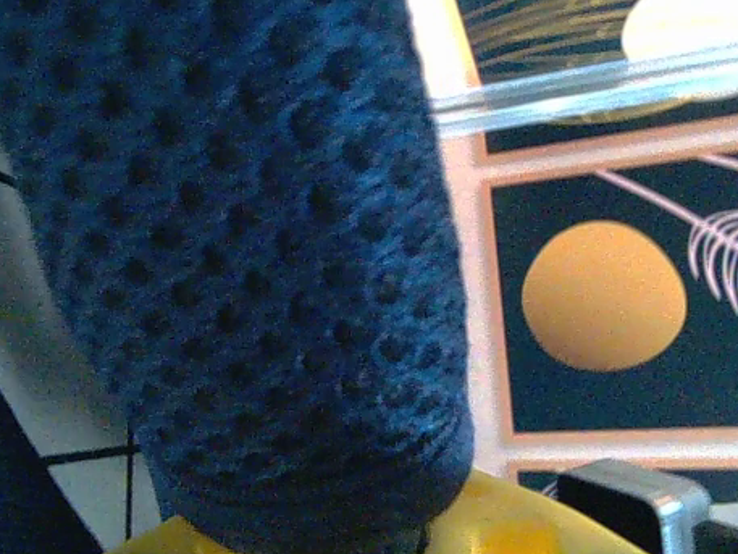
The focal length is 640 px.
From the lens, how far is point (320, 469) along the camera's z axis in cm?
6.4

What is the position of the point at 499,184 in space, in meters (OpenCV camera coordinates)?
(0.167, -0.118, 0.825)

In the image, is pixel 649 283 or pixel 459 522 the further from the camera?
pixel 649 283

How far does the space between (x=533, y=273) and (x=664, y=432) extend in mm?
227

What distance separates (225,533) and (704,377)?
76.8 centimetres

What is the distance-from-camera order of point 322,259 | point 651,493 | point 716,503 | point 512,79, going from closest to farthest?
point 322,259
point 651,493
point 716,503
point 512,79

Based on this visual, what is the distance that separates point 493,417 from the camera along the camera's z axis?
774 millimetres

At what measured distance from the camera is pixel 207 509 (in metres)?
0.067

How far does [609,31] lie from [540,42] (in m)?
0.074

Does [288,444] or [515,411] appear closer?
[288,444]

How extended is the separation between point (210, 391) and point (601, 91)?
32.30 inches

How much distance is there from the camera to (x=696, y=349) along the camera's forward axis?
73.1cm

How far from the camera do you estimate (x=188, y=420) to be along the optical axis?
6.5 cm

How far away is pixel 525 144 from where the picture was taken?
0.825 metres

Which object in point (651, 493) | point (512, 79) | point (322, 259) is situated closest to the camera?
point (322, 259)

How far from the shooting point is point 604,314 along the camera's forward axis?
0.764 meters

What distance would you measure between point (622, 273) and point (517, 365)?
164 millimetres

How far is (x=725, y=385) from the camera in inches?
28.23

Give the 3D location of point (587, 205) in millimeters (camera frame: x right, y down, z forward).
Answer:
(266, -87, 792)

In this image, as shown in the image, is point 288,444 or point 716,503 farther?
point 716,503

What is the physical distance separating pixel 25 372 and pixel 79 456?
0.139 feet

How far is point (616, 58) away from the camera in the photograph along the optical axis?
760 mm

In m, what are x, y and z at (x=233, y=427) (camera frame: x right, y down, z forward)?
(-0.014, 0.015, 0.063)
